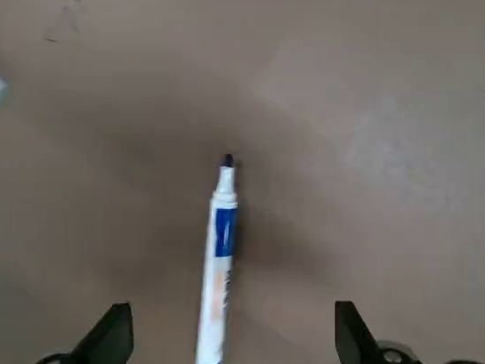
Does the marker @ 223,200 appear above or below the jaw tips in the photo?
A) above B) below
A
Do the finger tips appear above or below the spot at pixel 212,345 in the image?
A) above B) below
A
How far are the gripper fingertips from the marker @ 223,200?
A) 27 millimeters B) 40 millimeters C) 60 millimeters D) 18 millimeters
C
